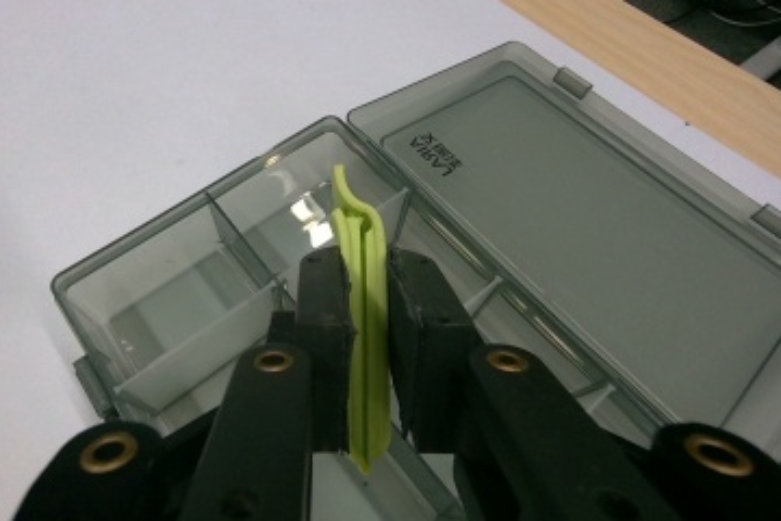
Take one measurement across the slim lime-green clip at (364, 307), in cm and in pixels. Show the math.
True size: about 4.8 cm
Endpoints: (355, 197), (377, 456)
Apparent size = sqrt((377 - 355)^2 + (456 - 197)^2) = 260 px
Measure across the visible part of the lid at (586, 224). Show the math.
True size: about 19.2 cm
Endpoints: (401, 90), (769, 356)
Apparent size = sqrt((769 - 401)^2 + (356 - 90)^2) = 454 px
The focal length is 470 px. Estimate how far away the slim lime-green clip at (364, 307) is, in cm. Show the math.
Distance = focal length * true size / apparent size = 470 * 4.8 / 260 = 8.7 cm
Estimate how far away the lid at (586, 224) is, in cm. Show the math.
Distance = focal length * true size / apparent size = 470 * 19.2 / 454 = 19.9 cm
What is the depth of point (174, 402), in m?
0.186
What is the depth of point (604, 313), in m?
0.198
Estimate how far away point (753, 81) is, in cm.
29.2
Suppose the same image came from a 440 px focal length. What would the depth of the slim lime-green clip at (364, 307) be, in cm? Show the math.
Distance = focal length * true size / apparent size = 440 * 4.8 / 260 = 8.1 cm
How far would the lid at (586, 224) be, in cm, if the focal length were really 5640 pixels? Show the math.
Distance = focal length * true size / apparent size = 5640 * 19.2 / 454 = 238.5 cm
